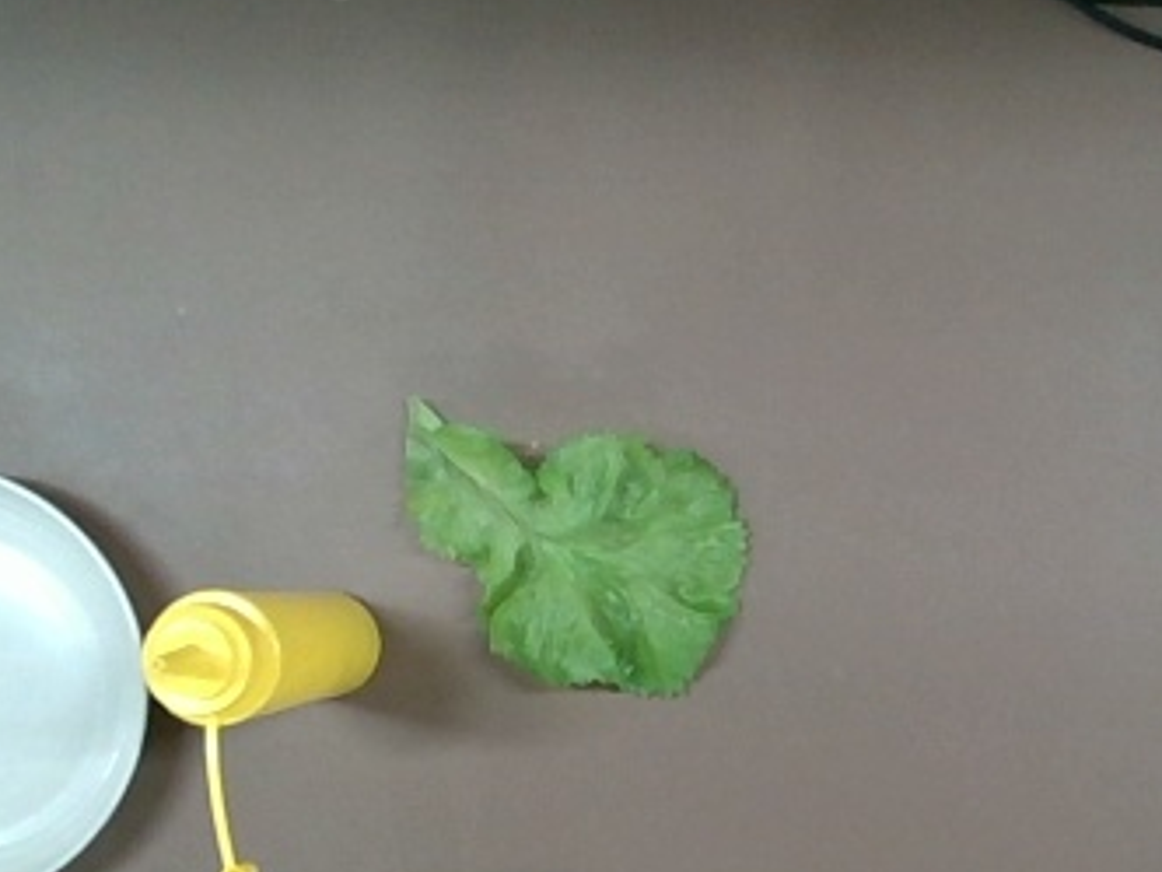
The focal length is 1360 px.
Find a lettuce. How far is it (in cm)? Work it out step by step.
Position in the image: (572, 558)
Edge pixels: (419, 531), (740, 586)
Size in the image = √((740 - 419)² + (586 - 531)²) = 326 px
Real size ≈ 14.4 cm
Depth = focal length · real size / size in the image = 1360 · 14.4 / 326 = 60.1 cm
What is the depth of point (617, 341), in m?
0.61
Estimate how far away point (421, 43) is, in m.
0.60
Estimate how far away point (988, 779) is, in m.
0.61
